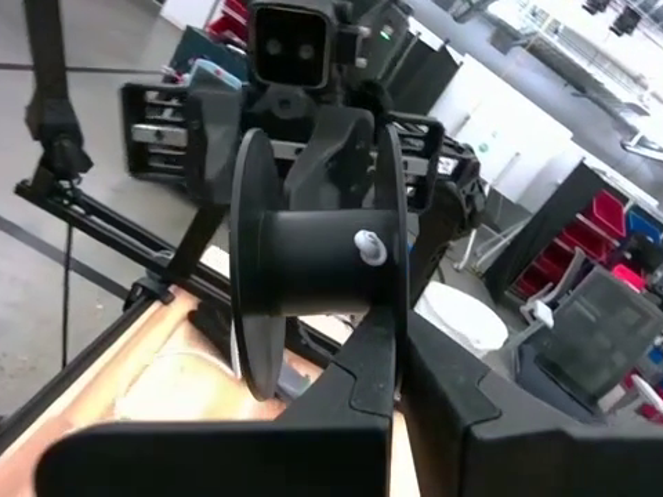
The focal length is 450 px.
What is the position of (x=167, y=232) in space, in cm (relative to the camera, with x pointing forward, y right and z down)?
(227.4, -81.1, -7.9)

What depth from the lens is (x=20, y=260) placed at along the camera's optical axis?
64.93 inches

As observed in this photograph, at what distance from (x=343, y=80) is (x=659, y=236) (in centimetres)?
522.3

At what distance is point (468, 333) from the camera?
1.813 meters

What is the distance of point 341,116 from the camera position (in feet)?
0.789

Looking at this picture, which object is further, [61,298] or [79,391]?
[61,298]

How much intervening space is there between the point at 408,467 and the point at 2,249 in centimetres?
163.8

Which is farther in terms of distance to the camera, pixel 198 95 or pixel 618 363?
pixel 618 363

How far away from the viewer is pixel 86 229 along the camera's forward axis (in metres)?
0.738

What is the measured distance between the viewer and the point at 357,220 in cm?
12.0

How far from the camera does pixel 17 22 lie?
3.441 m

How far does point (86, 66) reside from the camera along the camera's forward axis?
3.422 meters

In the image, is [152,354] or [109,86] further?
[109,86]

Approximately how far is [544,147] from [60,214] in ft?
15.632

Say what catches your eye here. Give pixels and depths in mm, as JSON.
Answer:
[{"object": "black spool", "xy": [311, 262], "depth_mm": 115}]

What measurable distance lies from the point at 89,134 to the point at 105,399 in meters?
2.551

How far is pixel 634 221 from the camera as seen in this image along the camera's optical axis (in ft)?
14.275

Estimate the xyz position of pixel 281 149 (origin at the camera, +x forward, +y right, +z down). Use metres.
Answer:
(0.261, -0.029, -0.057)
